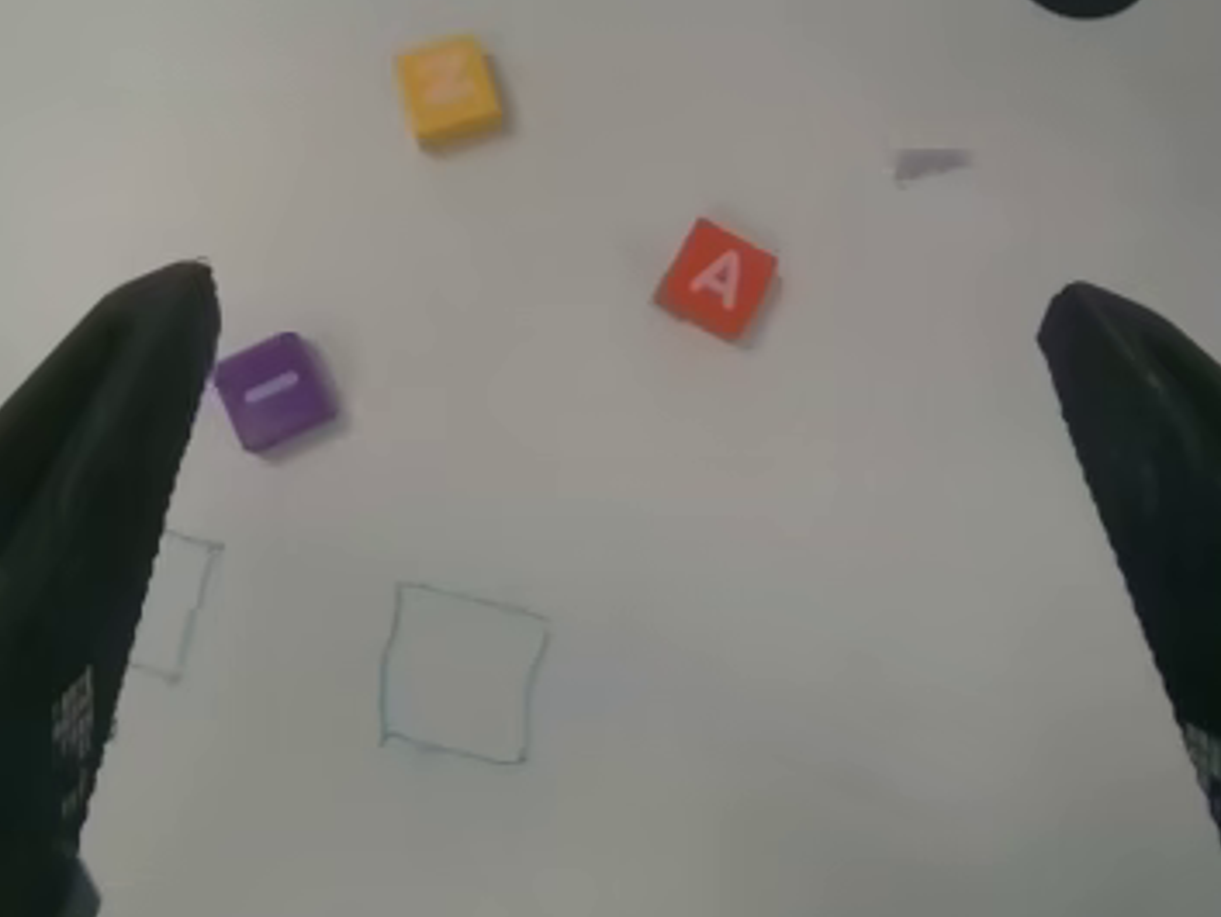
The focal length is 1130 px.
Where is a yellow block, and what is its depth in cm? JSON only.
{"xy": [447, 81], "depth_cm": 37.2}
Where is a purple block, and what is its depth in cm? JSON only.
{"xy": [268, 382], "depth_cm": 35.4}
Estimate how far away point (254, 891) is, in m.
0.344
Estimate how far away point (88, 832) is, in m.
0.345
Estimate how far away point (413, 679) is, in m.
0.357
